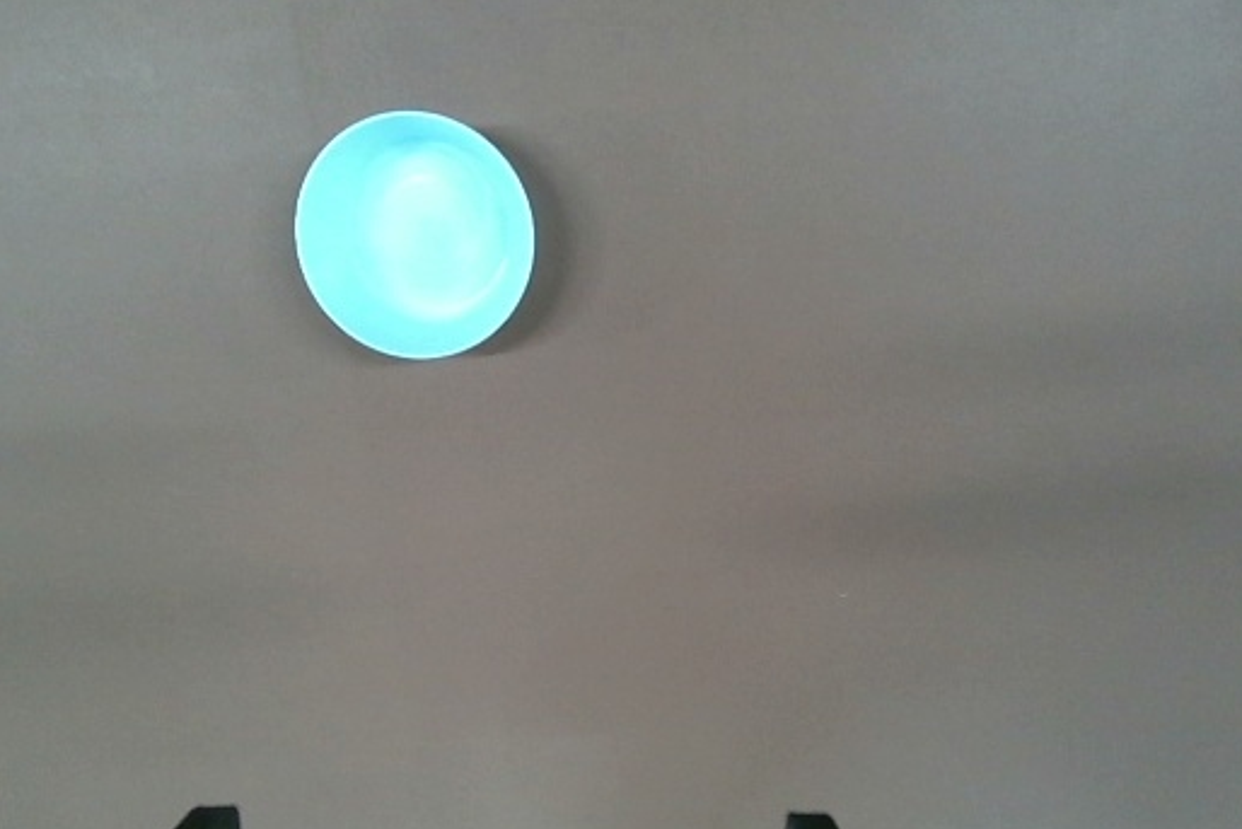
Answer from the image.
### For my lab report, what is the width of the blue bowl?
120 mm

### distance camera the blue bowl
501 mm

